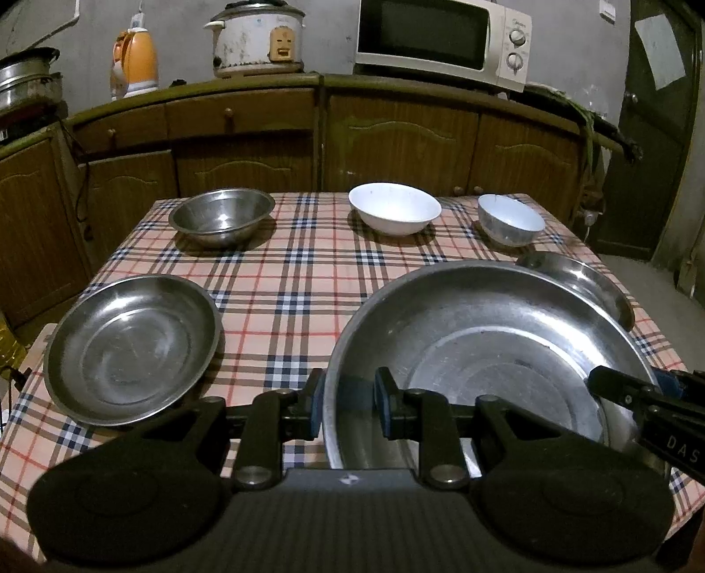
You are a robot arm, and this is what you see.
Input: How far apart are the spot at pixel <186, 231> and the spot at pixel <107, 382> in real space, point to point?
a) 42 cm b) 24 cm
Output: b
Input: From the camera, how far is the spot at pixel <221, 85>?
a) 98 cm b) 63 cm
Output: b
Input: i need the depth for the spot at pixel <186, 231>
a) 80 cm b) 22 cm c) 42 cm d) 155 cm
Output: c
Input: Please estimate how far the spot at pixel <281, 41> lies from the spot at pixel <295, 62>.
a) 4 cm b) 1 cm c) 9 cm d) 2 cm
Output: c
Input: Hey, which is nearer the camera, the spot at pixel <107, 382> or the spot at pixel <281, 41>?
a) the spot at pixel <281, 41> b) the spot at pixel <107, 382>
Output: b
